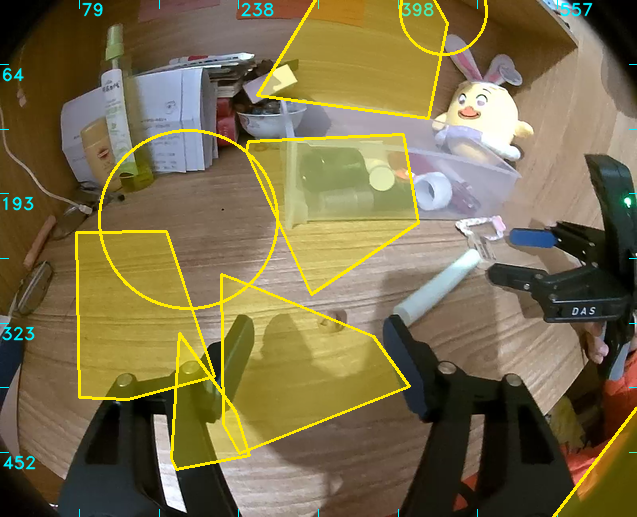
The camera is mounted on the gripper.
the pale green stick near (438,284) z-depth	0.157m.
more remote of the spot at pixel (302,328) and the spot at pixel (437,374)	The spot at pixel (302,328).
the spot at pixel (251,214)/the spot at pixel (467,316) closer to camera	The spot at pixel (467,316).
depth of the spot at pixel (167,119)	0.209m.
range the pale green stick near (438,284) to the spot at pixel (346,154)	0.113m.
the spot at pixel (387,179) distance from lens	0.186m.
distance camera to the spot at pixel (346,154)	0.163m.
